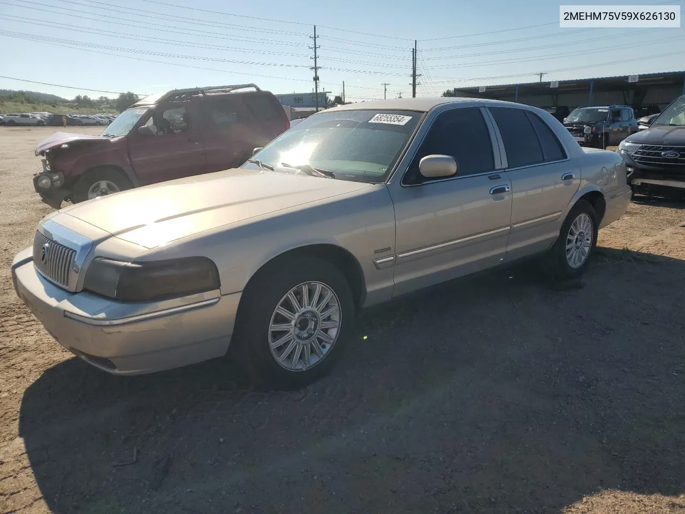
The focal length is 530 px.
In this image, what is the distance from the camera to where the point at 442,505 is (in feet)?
7.57

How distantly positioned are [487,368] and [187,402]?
1914mm

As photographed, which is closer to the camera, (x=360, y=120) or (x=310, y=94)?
(x=360, y=120)

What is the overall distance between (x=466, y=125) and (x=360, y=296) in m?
1.69

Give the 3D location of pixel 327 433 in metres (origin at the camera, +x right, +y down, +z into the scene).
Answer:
(-0.08, 0.94, 2.80)

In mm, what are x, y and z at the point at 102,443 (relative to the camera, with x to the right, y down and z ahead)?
(-1232, 958, 2711)

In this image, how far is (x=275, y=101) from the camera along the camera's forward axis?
986cm

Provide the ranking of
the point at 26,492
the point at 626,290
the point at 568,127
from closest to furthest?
1. the point at 26,492
2. the point at 626,290
3. the point at 568,127

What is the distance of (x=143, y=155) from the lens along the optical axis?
27.2 feet

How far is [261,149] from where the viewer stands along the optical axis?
4.60m

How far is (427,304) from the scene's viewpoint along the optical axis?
4555mm

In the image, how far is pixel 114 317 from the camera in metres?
2.53

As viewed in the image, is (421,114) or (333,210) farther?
(421,114)

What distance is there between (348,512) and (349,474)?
0.24 meters

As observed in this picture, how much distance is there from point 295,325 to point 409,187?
4.02 feet

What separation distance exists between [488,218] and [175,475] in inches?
111

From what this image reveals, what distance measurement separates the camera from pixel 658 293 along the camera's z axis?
4.80 metres

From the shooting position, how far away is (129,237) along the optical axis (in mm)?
2785

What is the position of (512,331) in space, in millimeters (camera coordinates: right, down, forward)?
(1309, 573, 4055)

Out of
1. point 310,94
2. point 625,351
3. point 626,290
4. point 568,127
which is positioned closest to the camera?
point 625,351

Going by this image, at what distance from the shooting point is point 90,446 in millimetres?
2691

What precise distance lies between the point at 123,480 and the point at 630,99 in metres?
49.5

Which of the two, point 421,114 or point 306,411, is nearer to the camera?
point 306,411
